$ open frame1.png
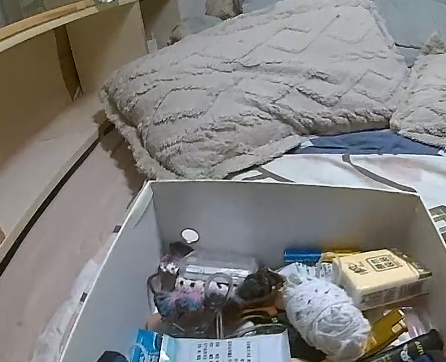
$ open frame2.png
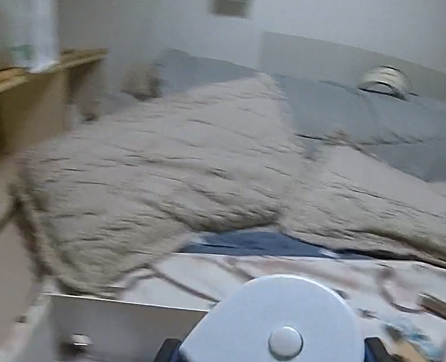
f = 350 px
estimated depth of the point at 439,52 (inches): 45.7
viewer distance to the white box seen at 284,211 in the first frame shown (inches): 13.0
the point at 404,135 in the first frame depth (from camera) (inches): 22.4
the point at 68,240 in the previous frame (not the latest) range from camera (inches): 18.5
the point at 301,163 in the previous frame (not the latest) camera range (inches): 21.5
